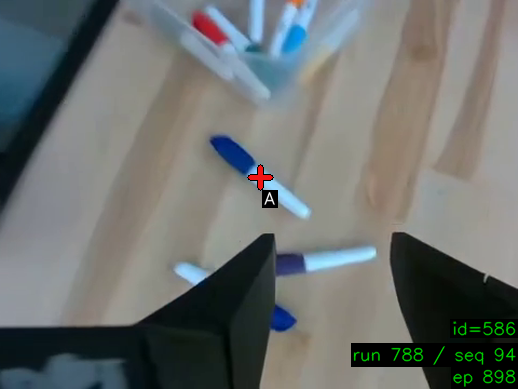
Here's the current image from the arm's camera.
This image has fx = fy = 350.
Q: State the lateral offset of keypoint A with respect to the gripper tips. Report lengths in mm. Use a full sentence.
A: For the fingers to line up with keypoint A, the hand should shift 45 millimeters left.
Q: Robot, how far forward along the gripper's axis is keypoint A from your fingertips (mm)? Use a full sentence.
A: The fingertips would draw even with keypoint A after a forward move of 143 millimeters.
